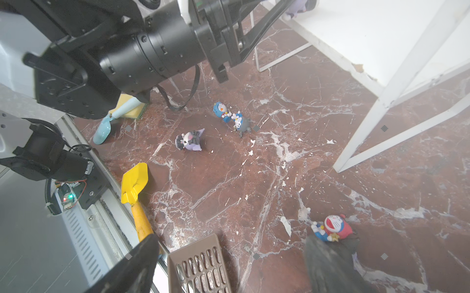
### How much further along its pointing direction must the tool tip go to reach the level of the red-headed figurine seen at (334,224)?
Estimated 8.8 centimetres.

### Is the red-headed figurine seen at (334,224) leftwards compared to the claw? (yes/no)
no

